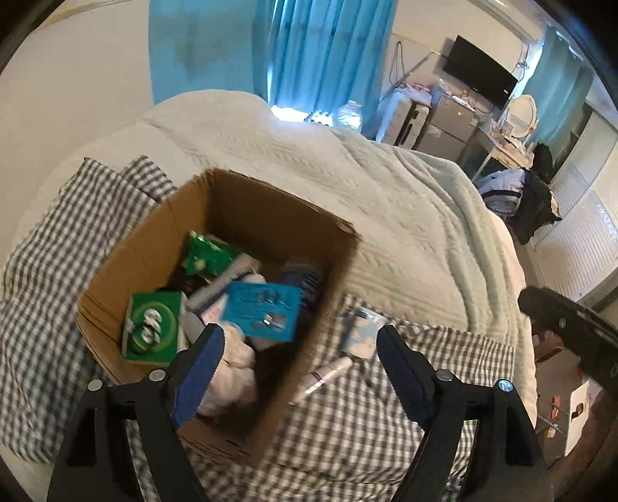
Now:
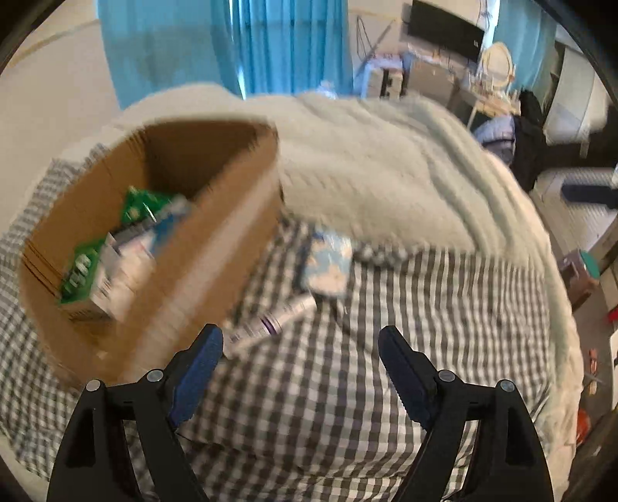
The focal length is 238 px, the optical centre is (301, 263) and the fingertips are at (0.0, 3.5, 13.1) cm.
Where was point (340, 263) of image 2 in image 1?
[374, 335]
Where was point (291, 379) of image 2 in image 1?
[332, 419]
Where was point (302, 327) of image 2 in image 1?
[339, 380]
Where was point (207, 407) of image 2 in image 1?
[273, 440]
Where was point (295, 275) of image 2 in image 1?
[340, 341]
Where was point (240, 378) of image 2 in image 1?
[298, 419]
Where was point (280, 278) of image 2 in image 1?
[329, 343]
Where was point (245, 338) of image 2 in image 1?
[303, 390]
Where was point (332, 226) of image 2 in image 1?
[369, 300]
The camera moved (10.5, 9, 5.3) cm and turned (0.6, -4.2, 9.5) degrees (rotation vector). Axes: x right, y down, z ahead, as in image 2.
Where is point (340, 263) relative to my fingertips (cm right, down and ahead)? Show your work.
In image 1: (374, 335)
Lens distortion: too large to triangulate
Estimated depth ≈ 26.9 cm
Right of the camera = (x - centre x) · depth / focal length = (340 - 301) · 26.9 / 238 = 4.4 cm
Down from the camera = (y - centre y) · depth / focal length = (263 - 263) · 26.9 / 238 = 0.0 cm
Offset = (right, down, depth) - fingertips = (4.4, 0.0, 26.9) - (0.0, 3.5, 13.1) = (4.4, -3.5, 13.8) cm
Is that point where the fingertips would close? no
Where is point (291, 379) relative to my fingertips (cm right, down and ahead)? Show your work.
In image 1: (332, 419)
Lens distortion: too large to triangulate
Estimated depth ≈ 20.7 cm
Right of the camera ≈ -1.0 cm
Down from the camera ≈ 11.1 cm
Offset = (right, down, depth) - fingertips = (-1.0, 11.1, 20.7) - (0.0, 3.5, 13.1) = (-1.0, 7.6, 7.6) cm
Is that point where the fingertips would close? no
